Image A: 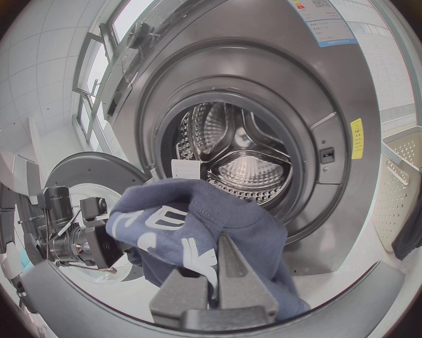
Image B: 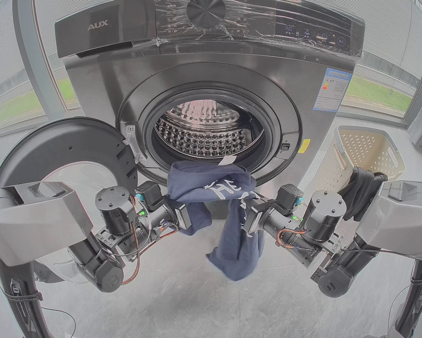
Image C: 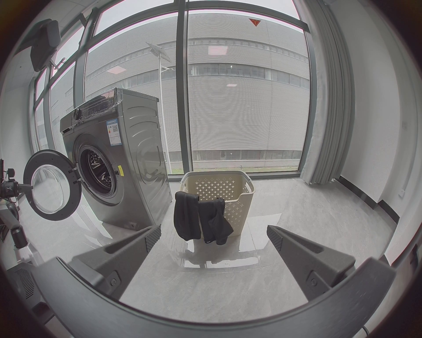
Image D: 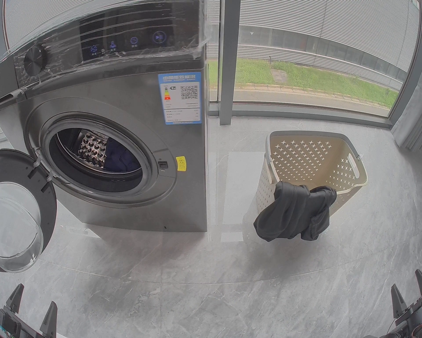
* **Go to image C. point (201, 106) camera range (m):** 1.034
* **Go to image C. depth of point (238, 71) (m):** 0.884
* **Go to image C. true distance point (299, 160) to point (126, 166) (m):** 1.805
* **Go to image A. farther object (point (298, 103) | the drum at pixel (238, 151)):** drum at pixel (238, 151)
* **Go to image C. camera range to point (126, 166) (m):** 0.440
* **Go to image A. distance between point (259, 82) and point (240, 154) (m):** 0.381
